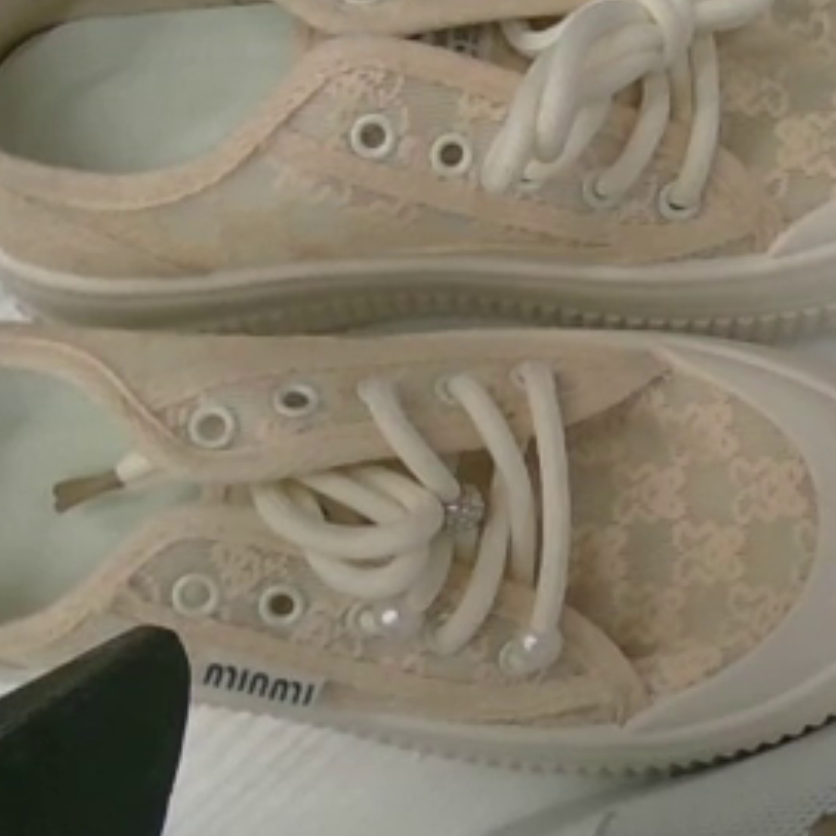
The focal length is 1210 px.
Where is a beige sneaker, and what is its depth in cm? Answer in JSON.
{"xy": [553, 550], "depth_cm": 22.7}
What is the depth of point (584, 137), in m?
0.221
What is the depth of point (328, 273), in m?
0.252
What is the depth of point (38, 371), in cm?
22.4
